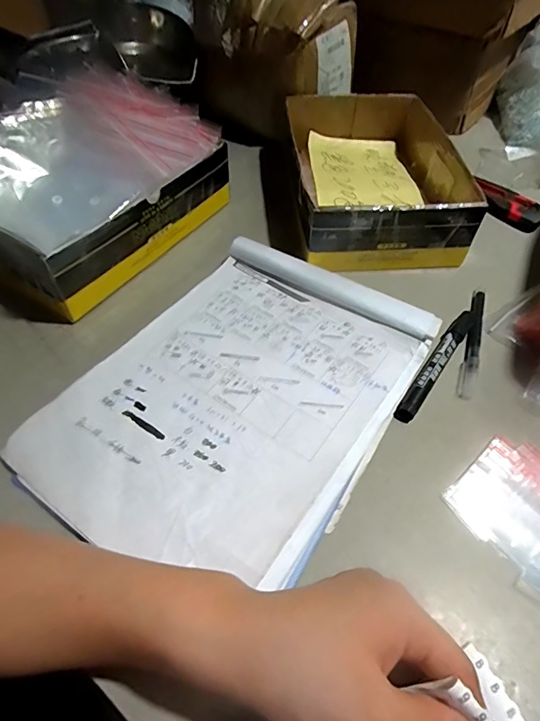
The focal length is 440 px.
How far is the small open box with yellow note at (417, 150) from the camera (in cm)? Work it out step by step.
Edges: (297, 195), (484, 196)
Actual size across the line of sight ≈ 21.9 cm
Size in pixels = sqrt((484 - 297)^2 + (196 - 195)^2) = 187 px
Distance from the camera = focal length * actual size / size in pixels = 440 * 21.9 / 187 = 51.5 cm
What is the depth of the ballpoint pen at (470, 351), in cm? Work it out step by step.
Edges: (482, 291), (463, 399)
Actual size across the line of sight ≈ 10.3 cm
Size in pixels = sqrt((482 - 463)^2 + (399 - 291)^2) = 110 px
Distance from the camera = focal length * actual size / size in pixels = 440 * 10.3 / 110 = 41.2 cm
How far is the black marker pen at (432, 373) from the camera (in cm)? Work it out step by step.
Edges: (469, 310), (399, 421)
Actual size across the line of sight ≈ 11.6 cm
Size in pixels = sqrt((469 - 399)^2 + (421 - 310)^2) = 131 px
Distance from the camera = focal length * actual size / size in pixels = 440 * 11.6 / 131 = 39.0 cm
